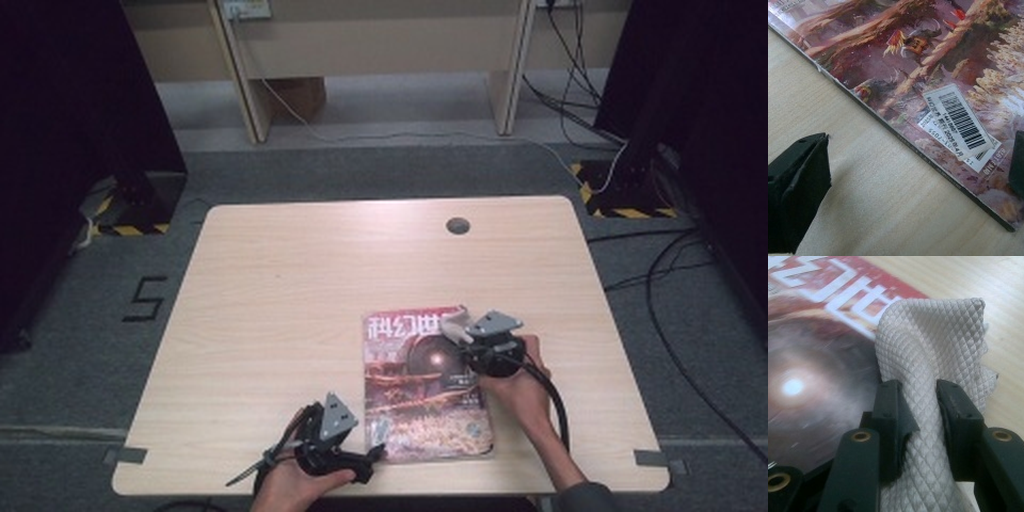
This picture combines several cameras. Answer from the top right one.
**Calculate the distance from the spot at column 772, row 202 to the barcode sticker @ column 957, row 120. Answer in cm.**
8.5

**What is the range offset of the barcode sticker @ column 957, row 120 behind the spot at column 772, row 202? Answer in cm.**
5.2

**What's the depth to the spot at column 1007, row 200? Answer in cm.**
9.5

